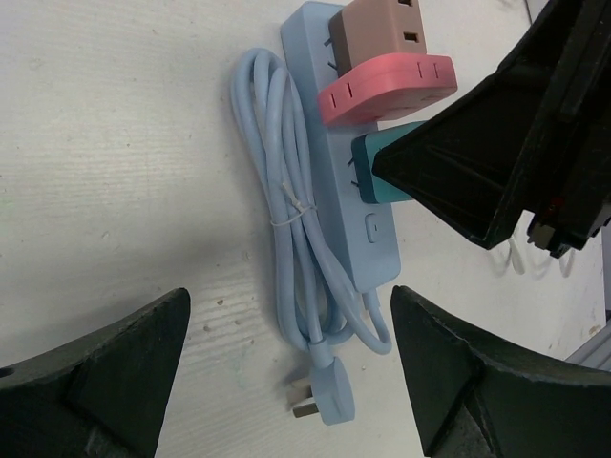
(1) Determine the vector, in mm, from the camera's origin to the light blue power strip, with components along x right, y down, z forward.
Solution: [29, 1, 226]
